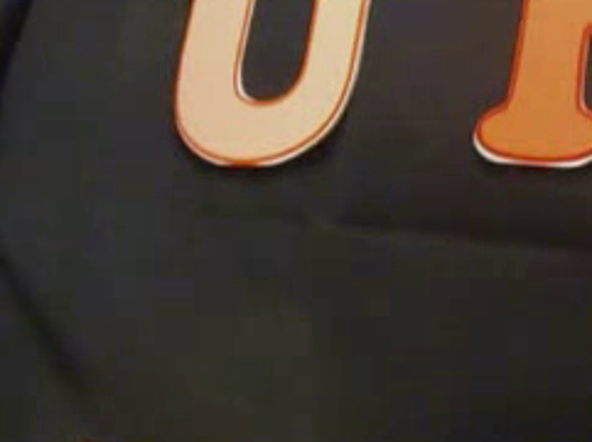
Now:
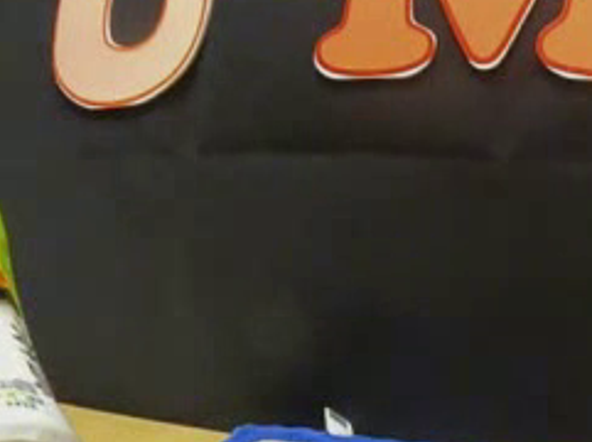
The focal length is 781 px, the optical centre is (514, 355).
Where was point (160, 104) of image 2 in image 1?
[296, 167]
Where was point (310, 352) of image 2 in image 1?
[443, 440]
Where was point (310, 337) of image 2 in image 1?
[444, 425]
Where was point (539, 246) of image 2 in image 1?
out of view
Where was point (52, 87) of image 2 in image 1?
[174, 136]
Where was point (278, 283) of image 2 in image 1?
[418, 366]
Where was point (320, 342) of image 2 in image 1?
[454, 431]
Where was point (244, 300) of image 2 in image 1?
[378, 380]
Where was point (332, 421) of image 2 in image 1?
out of view
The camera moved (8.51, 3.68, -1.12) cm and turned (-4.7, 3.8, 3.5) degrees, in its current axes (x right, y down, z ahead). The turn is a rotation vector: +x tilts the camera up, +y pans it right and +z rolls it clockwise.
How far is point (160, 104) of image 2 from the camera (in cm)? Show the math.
In image 1: (296, 167)
Lens distortion: too large to triangulate
Estimated depth ~ 69.6 cm
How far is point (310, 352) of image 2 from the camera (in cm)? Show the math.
In image 1: (443, 440)
Lens distortion: too large to triangulate
Estimated depth ~ 69.9 cm
